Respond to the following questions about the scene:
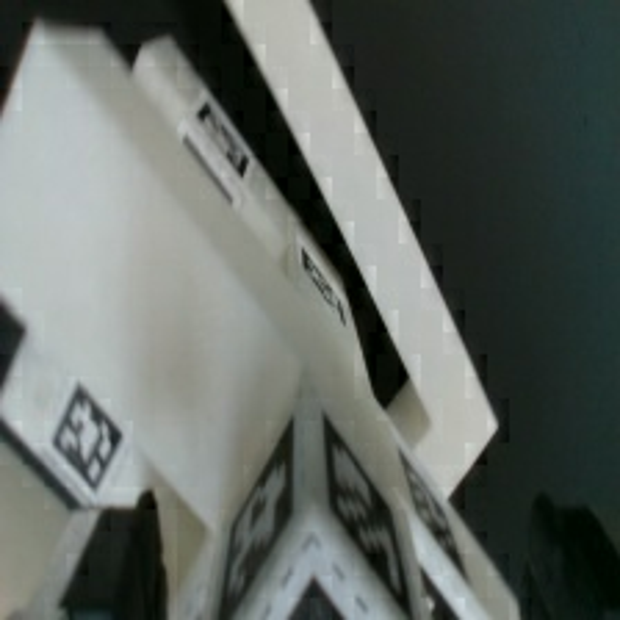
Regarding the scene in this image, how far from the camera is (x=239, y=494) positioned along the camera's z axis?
9.7 centimetres

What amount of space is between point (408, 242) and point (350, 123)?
3.4cm

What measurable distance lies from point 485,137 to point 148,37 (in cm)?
14.2

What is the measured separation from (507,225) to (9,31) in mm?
211

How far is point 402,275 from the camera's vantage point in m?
0.167

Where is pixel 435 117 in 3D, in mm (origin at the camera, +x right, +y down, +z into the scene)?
(52, -45, 188)

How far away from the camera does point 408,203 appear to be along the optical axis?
19.3 centimetres

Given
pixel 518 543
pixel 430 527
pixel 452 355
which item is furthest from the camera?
pixel 518 543

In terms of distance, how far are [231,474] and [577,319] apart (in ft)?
0.598

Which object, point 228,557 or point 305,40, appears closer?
point 228,557

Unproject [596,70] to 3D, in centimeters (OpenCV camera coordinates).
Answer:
(12.2, -5.7, 19.0)

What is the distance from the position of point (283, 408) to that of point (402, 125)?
0.116m

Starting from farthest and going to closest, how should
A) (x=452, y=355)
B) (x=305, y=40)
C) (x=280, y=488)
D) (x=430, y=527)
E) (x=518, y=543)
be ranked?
(x=518, y=543) → (x=452, y=355) → (x=305, y=40) → (x=430, y=527) → (x=280, y=488)

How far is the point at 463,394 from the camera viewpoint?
0.582 feet

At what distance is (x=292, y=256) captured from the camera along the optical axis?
0.150m

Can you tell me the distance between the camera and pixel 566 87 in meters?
0.190

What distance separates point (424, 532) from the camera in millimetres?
105

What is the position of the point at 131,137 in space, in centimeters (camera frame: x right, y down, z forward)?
(-3.6, -1.9, 8.7)

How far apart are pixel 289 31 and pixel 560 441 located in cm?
17.4

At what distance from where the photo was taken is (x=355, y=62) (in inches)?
7.14

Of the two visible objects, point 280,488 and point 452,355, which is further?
point 452,355

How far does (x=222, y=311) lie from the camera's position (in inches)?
3.59

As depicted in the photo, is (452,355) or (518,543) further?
(518,543)
